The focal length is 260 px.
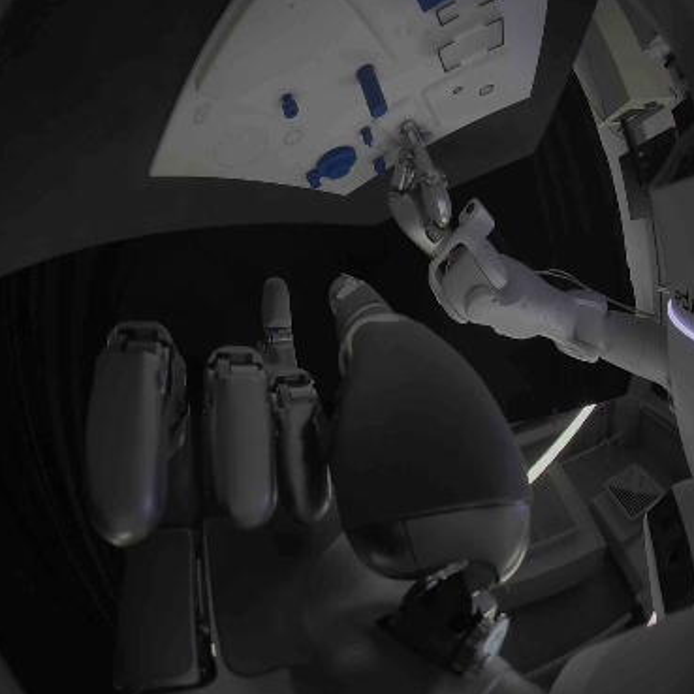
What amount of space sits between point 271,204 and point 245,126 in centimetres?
20.8

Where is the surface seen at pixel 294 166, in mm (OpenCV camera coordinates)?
(-70, -199, 310)

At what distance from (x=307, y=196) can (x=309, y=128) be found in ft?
0.64

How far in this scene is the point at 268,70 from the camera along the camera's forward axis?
0.14m

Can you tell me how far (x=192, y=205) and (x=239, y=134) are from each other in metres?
0.14

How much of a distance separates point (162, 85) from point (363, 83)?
0.522 ft

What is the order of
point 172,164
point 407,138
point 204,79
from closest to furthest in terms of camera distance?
point 204,79 → point 172,164 → point 407,138

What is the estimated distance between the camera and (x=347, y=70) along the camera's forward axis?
16.6cm

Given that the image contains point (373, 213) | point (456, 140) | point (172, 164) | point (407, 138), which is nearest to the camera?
point (172, 164)

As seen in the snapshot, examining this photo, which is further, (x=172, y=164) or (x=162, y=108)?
(x=172, y=164)

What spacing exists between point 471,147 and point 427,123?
211mm

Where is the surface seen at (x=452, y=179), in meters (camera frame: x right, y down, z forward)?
(0.293, -0.363, 0.606)

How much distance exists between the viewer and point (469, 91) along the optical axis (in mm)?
228

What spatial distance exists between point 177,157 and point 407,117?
27.2cm

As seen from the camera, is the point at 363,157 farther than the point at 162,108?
Yes

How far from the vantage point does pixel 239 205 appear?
0.36 m

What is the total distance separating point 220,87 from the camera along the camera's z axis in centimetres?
13.8

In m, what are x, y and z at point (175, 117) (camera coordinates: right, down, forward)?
(-0.139, -0.152, 0.146)

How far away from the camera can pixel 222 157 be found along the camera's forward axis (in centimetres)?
22.7

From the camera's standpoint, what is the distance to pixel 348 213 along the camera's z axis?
0.61 meters

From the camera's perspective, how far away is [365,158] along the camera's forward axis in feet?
1.18

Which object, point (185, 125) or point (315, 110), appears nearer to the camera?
point (185, 125)

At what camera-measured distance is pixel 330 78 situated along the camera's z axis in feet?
0.56
